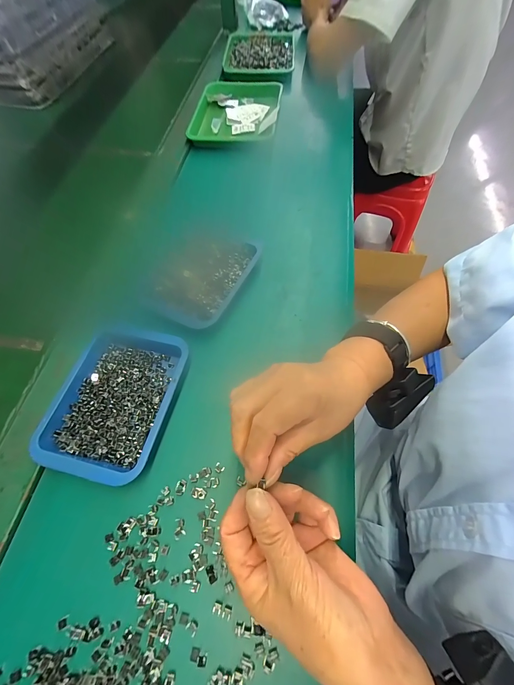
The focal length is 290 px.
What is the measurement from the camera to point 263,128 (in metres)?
0.552

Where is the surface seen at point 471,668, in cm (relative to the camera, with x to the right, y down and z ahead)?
(11.7, 17.7, 15.9)

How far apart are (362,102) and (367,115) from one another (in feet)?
0.186

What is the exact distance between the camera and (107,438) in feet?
0.964

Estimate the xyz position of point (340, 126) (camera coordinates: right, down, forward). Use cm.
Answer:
(17.1, -44.6, 60.1)

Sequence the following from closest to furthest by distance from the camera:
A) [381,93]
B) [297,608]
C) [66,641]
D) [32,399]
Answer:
[297,608] → [66,641] → [32,399] → [381,93]

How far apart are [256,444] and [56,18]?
1018 millimetres

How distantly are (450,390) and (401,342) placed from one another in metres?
0.057

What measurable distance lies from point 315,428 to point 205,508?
0.140 meters

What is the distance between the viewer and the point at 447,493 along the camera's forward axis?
21.7cm

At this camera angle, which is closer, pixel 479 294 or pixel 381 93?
pixel 479 294

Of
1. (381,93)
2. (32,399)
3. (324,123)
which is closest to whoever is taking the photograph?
(32,399)

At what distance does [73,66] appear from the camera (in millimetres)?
721

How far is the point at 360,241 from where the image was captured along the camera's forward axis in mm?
1533

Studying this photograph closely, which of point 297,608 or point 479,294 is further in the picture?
point 479,294

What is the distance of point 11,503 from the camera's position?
0.270m

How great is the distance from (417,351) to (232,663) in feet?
1.026

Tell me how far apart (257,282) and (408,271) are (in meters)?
0.817

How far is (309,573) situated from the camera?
0.170 m

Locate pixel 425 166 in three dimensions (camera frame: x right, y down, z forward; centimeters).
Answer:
(48.6, -50.7, 84.1)

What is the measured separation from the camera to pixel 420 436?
0.863ft

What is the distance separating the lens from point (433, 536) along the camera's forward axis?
0.212m

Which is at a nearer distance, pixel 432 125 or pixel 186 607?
pixel 186 607
